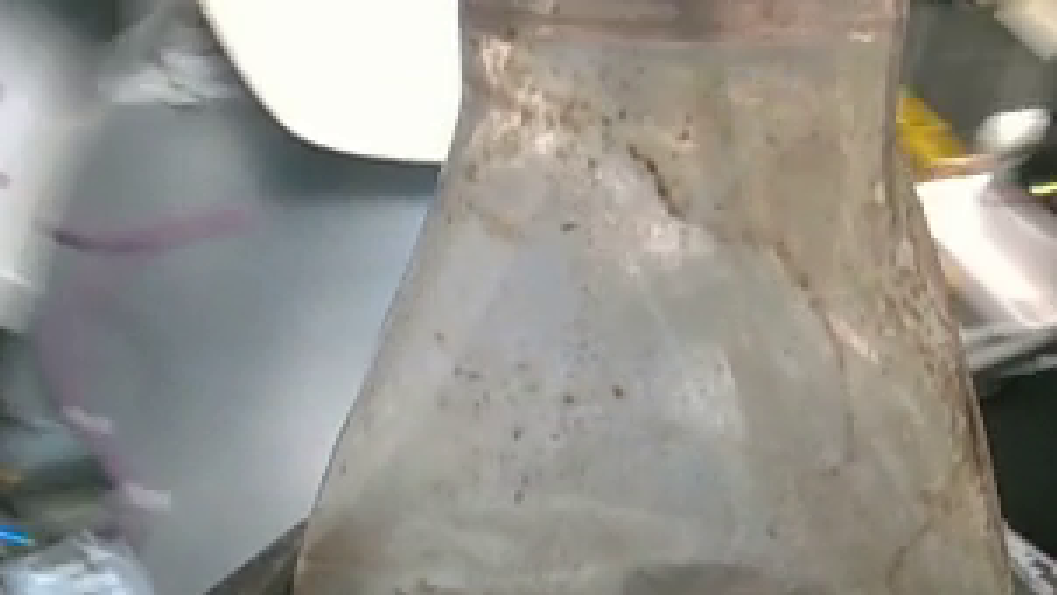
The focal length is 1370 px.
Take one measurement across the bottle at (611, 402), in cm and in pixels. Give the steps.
Actual size ~ 5.3 cm
Opposite edges: (358, 402), (971, 402)
Size in pixels = 971 - 358 = 613 px
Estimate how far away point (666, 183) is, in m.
0.107
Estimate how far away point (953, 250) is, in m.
1.000
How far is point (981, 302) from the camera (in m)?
0.992
